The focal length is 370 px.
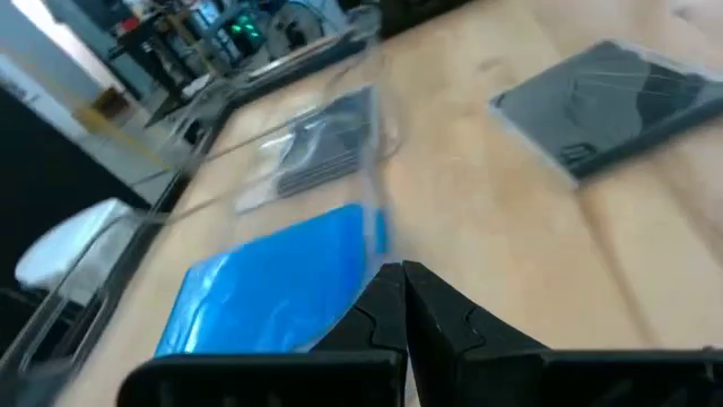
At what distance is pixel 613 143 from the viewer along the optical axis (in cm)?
26.9

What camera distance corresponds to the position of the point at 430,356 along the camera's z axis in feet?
0.249

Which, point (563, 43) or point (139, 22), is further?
point (139, 22)

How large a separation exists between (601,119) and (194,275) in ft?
1.176

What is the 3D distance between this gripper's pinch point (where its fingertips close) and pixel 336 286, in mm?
137

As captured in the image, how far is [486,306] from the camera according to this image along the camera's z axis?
228 mm

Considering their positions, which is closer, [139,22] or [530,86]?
[530,86]

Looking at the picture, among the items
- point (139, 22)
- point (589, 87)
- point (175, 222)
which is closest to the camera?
point (589, 87)

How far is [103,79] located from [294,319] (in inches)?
197.05

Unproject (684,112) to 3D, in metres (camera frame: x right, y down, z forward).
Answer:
(0.233, -0.069, 0.263)

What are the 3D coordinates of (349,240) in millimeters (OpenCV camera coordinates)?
(-11, 24, 268)

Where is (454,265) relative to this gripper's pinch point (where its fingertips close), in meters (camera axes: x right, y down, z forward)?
(0.054, 0.022, 0.150)

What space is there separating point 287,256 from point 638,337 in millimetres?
219

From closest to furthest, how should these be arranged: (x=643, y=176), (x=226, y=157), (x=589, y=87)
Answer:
(x=643, y=176)
(x=589, y=87)
(x=226, y=157)

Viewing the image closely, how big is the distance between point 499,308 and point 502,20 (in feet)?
1.427

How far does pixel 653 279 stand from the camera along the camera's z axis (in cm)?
19.8

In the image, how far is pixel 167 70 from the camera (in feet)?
12.780

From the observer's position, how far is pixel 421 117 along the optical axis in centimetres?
41.6

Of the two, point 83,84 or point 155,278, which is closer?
point 155,278

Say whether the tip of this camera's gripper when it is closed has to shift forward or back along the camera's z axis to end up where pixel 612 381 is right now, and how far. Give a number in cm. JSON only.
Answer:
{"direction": "back", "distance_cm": 7.3}

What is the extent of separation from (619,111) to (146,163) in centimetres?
386.7

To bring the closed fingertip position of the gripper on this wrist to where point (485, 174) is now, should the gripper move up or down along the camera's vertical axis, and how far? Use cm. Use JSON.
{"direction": "up", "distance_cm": 4.7}

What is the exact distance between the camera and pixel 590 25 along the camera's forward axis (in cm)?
39.8

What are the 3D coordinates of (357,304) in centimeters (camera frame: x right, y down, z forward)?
(-0.1, 2.0, 7.7)

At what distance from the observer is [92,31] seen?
11.986ft

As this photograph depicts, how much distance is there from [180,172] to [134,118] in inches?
182.89

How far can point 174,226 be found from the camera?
489 millimetres
